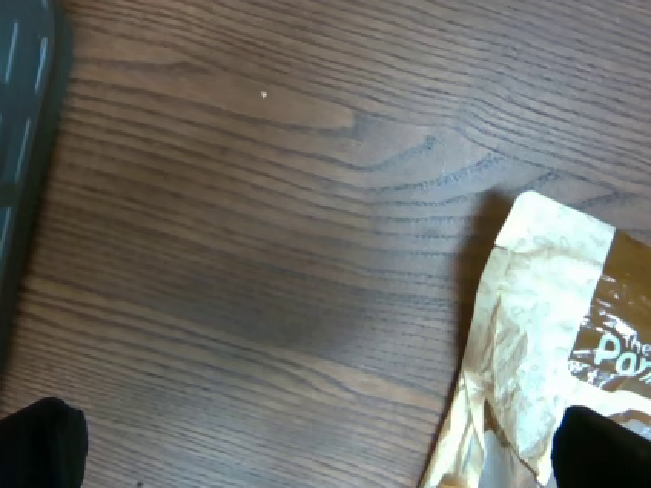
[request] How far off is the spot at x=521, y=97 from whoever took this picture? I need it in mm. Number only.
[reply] 240
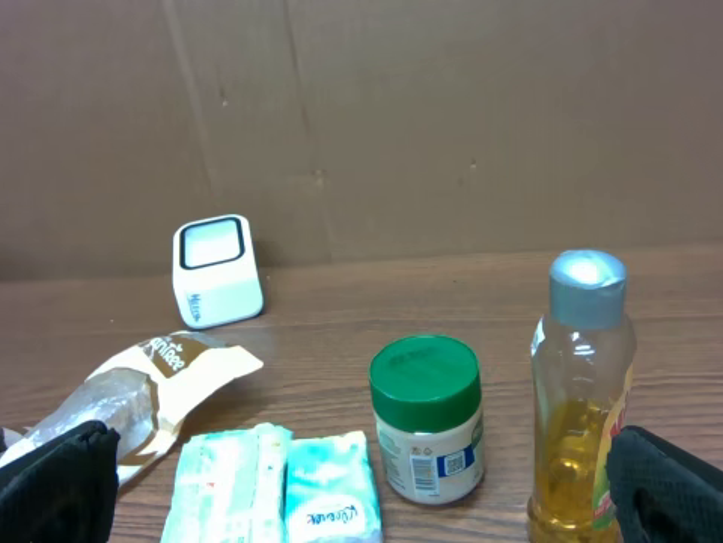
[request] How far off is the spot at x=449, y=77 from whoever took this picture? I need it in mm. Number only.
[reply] 530
